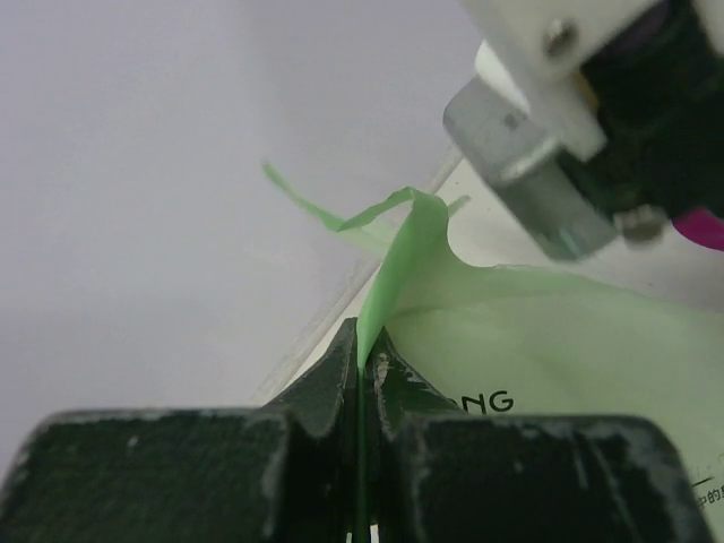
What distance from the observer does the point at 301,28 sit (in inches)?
17.83

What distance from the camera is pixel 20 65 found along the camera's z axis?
36.8cm

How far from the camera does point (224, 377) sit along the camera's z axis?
0.567m

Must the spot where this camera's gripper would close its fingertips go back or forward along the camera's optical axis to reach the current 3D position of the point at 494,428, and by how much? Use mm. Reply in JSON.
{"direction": "back", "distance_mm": 116}

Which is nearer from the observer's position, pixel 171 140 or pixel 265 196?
pixel 171 140

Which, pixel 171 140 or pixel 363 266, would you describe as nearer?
pixel 171 140

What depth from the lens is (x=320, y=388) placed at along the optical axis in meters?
0.088

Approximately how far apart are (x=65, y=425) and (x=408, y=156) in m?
0.560

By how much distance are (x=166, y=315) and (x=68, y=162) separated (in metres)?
0.186

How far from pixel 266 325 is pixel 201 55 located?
0.314 m

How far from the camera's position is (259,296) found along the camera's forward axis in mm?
546

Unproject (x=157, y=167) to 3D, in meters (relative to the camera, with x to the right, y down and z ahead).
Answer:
(-0.213, -0.103, 0.442)

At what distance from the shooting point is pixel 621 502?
0.030 m

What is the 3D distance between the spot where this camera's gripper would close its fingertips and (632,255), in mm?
320

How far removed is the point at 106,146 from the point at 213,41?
14.3cm

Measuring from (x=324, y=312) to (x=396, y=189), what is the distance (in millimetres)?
190

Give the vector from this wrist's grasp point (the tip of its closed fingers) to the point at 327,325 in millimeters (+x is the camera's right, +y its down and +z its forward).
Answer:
(-54, 55, 450)

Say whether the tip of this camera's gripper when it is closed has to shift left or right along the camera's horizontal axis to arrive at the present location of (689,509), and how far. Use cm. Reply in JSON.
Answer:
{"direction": "right", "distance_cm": 2.4}

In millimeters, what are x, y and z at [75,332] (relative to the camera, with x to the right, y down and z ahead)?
(-313, 65, 465)

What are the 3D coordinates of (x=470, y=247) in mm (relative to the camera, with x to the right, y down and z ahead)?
(115, -27, 505)

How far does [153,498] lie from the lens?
0.098 ft

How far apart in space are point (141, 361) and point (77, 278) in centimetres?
12.1

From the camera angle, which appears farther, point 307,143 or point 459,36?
point 459,36

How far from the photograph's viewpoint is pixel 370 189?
56.0 centimetres

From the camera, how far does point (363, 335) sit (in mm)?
124

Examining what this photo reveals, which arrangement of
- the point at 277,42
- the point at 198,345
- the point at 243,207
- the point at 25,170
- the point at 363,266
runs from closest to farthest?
the point at 25,170 < the point at 277,42 < the point at 243,207 < the point at 198,345 < the point at 363,266

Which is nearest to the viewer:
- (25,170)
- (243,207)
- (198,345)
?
(25,170)
